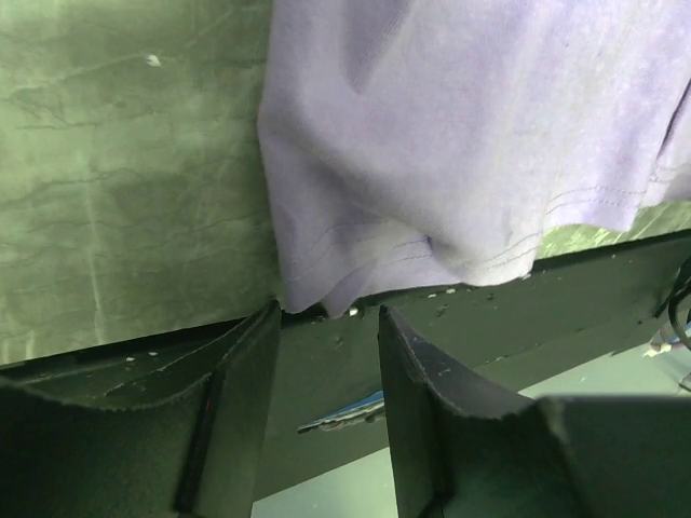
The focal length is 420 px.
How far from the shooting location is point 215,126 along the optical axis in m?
0.103

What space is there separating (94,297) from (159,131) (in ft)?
0.166

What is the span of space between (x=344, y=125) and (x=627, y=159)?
0.143 m

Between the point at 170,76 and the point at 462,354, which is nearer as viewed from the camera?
the point at 170,76

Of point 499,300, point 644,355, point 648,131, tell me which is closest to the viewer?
point 648,131

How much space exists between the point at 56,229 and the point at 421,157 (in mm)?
95

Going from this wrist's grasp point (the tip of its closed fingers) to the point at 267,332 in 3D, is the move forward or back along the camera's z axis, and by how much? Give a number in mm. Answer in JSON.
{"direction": "back", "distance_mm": 29}

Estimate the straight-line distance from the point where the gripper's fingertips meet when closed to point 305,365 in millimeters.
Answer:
35

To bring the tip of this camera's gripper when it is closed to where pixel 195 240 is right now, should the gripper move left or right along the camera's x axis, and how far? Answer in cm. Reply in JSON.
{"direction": "left", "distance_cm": 3.6}

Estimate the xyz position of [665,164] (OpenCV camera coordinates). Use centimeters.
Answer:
(15.5, -4.7, 20.1)

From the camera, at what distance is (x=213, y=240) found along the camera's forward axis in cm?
12.2

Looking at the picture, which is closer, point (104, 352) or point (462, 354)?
point (104, 352)

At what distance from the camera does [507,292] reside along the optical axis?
0.219 metres

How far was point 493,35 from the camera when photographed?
0.111 m

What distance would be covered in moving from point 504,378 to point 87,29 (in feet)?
0.918

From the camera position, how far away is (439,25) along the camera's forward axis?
106 mm

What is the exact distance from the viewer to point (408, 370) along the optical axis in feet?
0.288

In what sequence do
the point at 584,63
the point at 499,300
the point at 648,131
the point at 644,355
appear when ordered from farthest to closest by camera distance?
1. the point at 644,355
2. the point at 499,300
3. the point at 648,131
4. the point at 584,63

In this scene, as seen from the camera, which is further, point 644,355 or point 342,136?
point 644,355

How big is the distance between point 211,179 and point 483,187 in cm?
8.2

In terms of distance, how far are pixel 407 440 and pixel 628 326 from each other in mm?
352

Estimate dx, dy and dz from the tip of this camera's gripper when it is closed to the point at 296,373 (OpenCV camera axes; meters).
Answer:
(-0.014, 0.028, 0.023)

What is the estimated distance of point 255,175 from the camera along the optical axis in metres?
0.116

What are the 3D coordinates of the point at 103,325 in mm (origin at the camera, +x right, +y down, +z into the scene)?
(-70, 18, 122)

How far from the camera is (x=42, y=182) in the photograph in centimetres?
9.3

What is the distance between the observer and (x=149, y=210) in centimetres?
10.8

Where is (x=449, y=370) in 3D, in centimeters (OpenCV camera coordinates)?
(2.2, 2.3, 8.7)
